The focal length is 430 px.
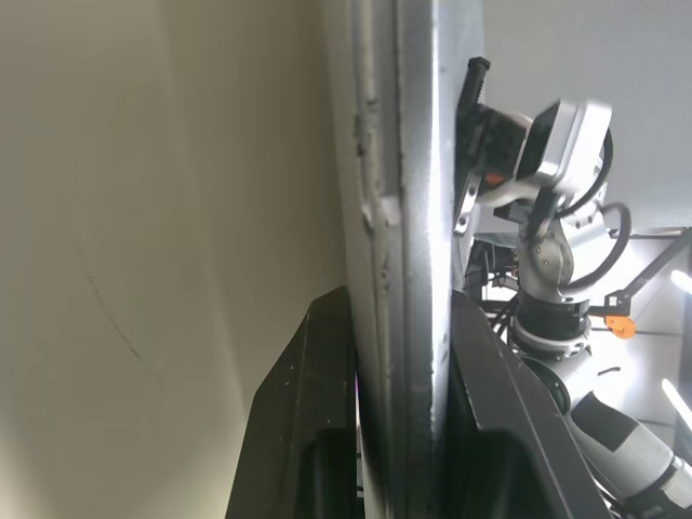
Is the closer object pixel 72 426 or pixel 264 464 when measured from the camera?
pixel 264 464

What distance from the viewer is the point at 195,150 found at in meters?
0.124

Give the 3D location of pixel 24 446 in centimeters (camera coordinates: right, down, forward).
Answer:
(-6.2, 3.6, 8.0)

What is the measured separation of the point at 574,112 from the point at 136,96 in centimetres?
21.3

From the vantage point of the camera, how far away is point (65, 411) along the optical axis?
8.7cm

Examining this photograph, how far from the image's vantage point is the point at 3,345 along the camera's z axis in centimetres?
7.7

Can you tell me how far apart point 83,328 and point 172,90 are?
0.221 ft

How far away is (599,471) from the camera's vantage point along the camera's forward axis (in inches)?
14.04

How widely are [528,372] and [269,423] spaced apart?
4.0cm

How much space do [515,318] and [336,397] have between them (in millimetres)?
351

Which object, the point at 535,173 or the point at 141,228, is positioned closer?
the point at 141,228

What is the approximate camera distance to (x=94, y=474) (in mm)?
92

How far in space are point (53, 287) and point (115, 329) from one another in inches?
0.68

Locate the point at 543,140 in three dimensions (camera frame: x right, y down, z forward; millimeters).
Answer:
(109, -66, 235)

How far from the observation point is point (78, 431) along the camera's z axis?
3.51 inches

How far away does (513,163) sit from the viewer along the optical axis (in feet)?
0.841

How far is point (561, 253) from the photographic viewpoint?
0.307 metres

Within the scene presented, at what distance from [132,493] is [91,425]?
21mm

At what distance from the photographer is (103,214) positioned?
9.6cm

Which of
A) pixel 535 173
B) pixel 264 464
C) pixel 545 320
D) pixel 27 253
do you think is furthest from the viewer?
pixel 545 320

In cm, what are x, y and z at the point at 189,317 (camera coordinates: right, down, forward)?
(-4.4, 1.6, 11.9)

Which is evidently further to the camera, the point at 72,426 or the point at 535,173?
the point at 535,173

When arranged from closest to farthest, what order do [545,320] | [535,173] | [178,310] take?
[178,310] → [535,173] → [545,320]
